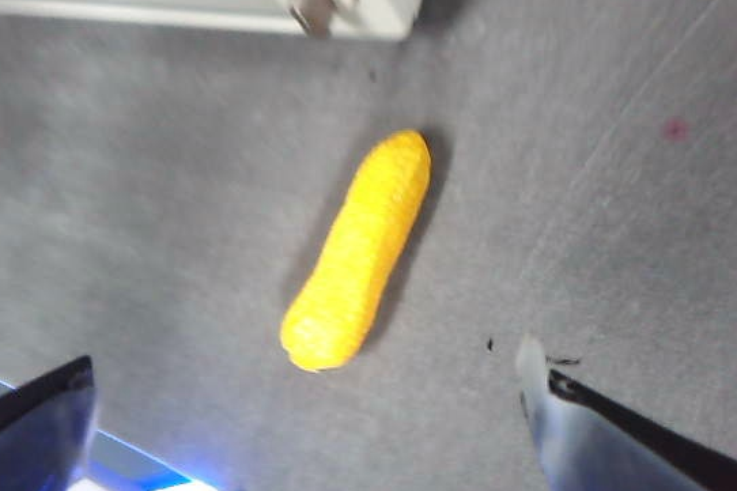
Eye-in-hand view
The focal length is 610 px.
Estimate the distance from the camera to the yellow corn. It's about 12.1 inches away.
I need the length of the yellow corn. Roughly 5.3 inches at its longest.
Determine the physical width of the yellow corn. Looks like 1.4 inches.
